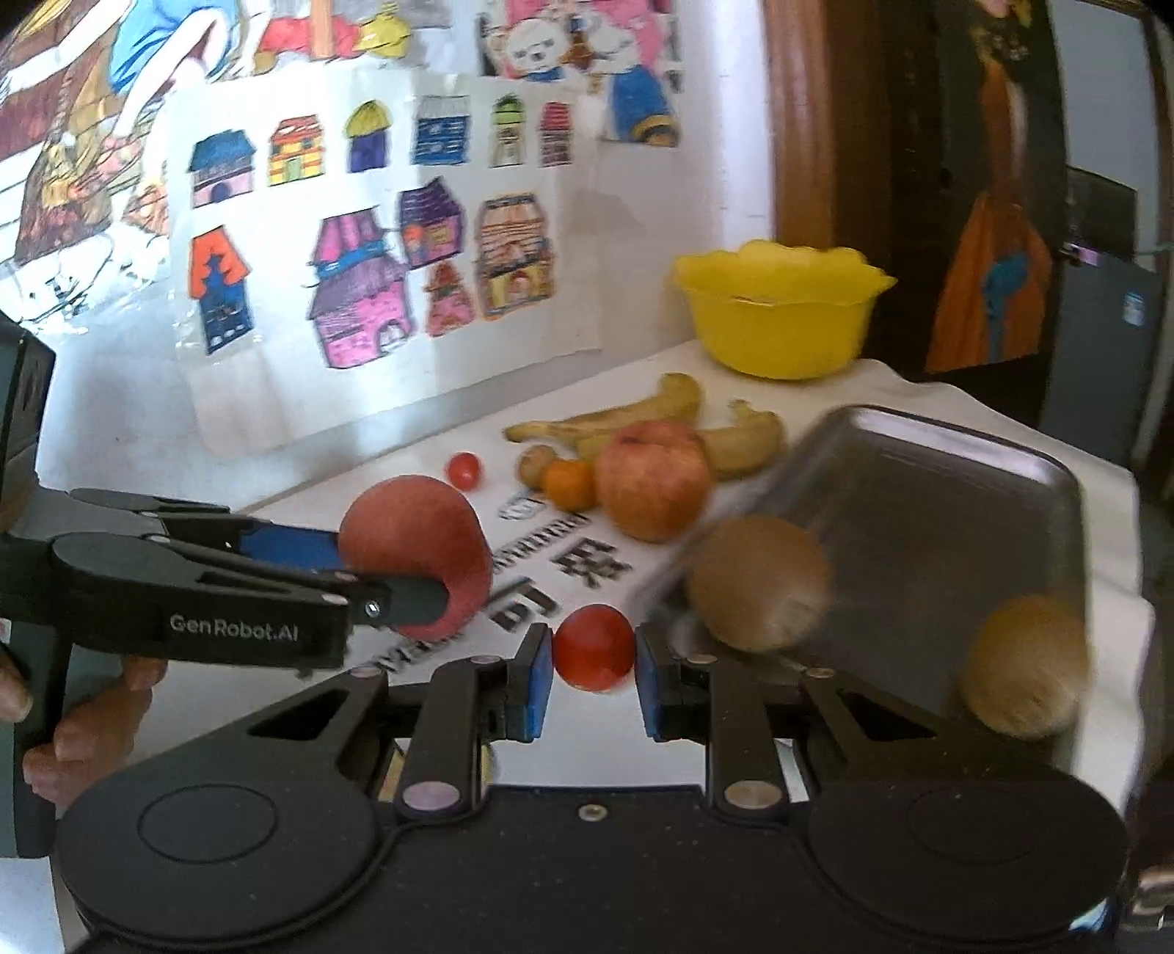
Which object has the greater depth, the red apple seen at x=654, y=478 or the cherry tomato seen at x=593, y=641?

The red apple sits farther back.

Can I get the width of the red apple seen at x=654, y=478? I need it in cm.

Around 5.9cm, I'd say.

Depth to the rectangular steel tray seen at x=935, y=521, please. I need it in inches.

11.2in.

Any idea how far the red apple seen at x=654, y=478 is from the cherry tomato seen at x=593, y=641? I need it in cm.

It's about 13.9cm.

